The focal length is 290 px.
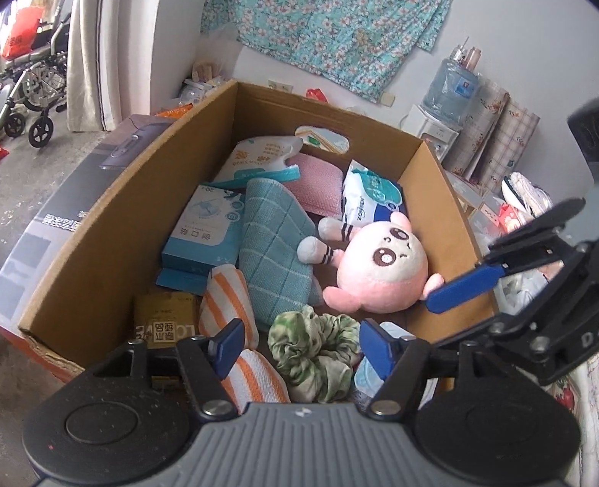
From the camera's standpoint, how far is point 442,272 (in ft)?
0.821

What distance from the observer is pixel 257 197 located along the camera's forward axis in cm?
28.4

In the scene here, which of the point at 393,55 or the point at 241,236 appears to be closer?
the point at 241,236

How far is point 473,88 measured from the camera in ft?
4.146

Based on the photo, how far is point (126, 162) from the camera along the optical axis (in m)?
0.431

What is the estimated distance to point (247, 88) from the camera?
35.4cm

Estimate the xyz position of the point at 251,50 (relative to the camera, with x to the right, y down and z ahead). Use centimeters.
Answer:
(-29.7, -118.3, 145.2)

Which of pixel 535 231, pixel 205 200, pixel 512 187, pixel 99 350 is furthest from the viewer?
pixel 512 187

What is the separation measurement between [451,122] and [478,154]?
1.203ft

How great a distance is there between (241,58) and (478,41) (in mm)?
1482

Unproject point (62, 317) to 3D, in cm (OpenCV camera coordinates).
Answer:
(-13.4, 3.9, 11.6)

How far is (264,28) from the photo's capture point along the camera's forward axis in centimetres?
132.7

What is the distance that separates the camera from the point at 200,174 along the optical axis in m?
0.315

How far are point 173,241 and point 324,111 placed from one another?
0.878 ft

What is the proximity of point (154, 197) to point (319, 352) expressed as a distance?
0.603 feet

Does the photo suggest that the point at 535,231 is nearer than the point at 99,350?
Yes

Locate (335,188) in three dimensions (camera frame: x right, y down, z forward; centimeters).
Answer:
(4.6, -7.0, 36.0)

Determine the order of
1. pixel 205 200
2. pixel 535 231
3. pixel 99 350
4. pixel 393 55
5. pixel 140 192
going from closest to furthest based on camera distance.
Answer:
pixel 535 231 → pixel 99 350 → pixel 140 192 → pixel 205 200 → pixel 393 55

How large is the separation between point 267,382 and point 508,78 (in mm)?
2144

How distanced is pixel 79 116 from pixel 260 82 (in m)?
1.113

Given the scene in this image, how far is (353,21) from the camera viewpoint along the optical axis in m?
1.271

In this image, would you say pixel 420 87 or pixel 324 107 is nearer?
pixel 324 107

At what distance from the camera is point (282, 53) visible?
57.16 inches
